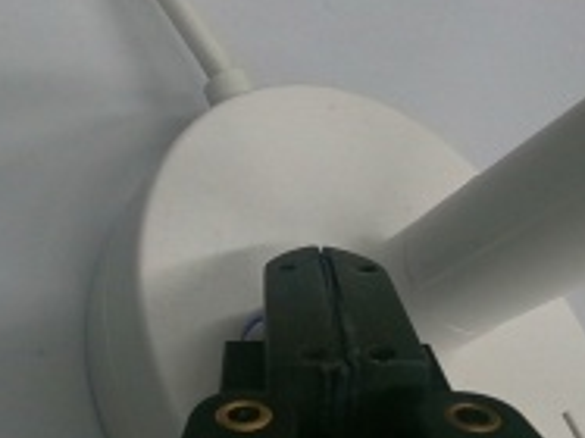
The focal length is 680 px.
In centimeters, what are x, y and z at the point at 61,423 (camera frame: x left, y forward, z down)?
(4.0, 11.2, 3.5)

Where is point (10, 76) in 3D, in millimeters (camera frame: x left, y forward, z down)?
(59, 140, -30)

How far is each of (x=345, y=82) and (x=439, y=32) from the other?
2.32 inches

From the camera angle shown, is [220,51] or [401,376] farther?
[220,51]

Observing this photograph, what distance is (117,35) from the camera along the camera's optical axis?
0.528ft

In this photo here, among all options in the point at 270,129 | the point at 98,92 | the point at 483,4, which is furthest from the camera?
the point at 483,4

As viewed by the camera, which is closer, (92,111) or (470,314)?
(470,314)

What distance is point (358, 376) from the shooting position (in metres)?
0.073

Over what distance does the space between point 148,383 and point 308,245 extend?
0.037 metres

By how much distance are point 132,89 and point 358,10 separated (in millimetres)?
92

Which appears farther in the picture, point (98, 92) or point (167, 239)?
point (98, 92)

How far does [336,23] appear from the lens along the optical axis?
21.0 cm

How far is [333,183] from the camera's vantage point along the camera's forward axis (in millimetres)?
132

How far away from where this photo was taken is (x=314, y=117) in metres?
0.138

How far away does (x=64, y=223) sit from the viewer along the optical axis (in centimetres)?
13.1

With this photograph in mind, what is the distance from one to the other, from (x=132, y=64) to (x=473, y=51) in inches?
5.28

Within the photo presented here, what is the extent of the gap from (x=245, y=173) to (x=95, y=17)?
2.63 inches

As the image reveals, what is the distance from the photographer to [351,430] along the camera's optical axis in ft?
0.240

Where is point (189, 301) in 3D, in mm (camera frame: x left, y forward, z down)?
(16, 104, 13)

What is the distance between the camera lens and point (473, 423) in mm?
71

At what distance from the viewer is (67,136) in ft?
0.462

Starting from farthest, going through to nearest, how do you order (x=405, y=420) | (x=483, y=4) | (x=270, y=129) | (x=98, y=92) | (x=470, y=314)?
(x=483, y=4), (x=98, y=92), (x=270, y=129), (x=470, y=314), (x=405, y=420)
